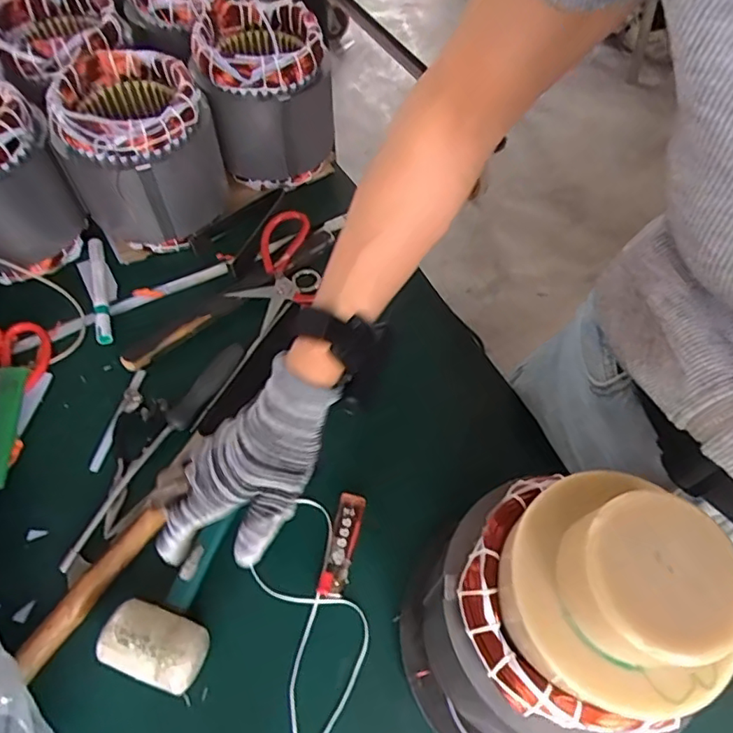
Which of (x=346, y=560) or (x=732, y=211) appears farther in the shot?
(x=346, y=560)

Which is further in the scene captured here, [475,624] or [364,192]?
[364,192]

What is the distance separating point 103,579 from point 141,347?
22.3 centimetres

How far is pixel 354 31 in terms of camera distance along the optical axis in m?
2.179

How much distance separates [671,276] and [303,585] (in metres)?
0.360

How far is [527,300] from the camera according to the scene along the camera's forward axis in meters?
1.568

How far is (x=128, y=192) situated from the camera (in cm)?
54.7

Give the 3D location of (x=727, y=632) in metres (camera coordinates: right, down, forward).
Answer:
(0.149, 0.110, 0.228)

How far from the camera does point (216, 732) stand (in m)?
0.414

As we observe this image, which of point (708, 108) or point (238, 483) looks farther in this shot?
point (238, 483)

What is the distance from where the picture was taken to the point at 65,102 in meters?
0.533

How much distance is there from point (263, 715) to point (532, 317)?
1.350 meters

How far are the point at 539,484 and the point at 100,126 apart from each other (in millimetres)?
461

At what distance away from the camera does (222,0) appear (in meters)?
0.611

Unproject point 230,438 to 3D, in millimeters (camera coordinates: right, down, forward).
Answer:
(-94, 50, 383)

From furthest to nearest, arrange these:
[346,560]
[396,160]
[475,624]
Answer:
[346,560] > [396,160] > [475,624]

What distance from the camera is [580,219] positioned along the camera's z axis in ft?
5.812

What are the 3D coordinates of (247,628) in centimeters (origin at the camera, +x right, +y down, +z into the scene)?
(-9.6, 21.0, 44.3)

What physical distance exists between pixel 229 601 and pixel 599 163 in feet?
5.781

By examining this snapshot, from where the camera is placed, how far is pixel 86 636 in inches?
16.93

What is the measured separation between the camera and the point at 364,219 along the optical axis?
363 mm

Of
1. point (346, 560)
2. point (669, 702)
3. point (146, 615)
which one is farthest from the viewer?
point (346, 560)

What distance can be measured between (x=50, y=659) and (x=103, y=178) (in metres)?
0.418
